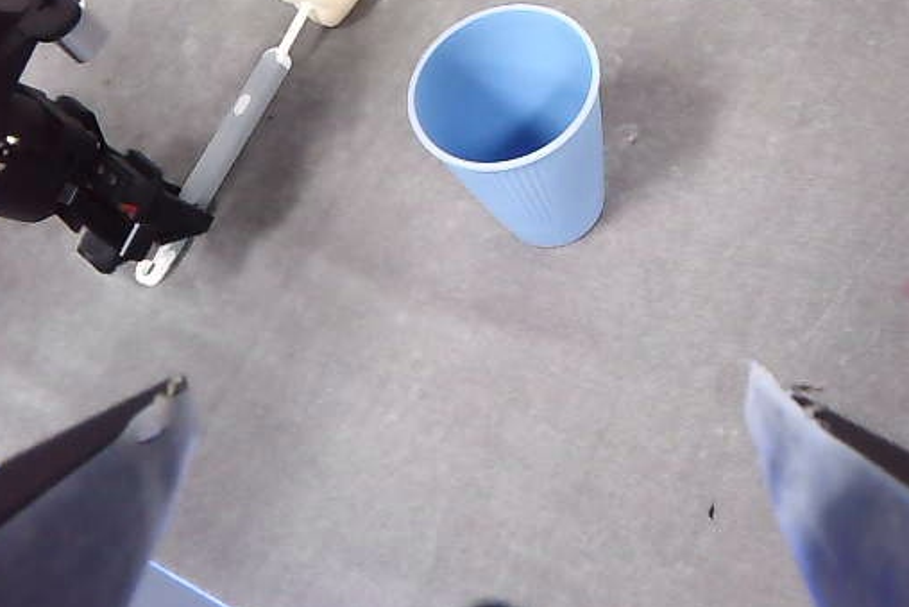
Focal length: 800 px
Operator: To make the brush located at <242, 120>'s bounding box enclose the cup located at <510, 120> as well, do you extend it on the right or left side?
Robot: Right.
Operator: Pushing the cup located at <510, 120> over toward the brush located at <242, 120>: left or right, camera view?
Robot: Left.
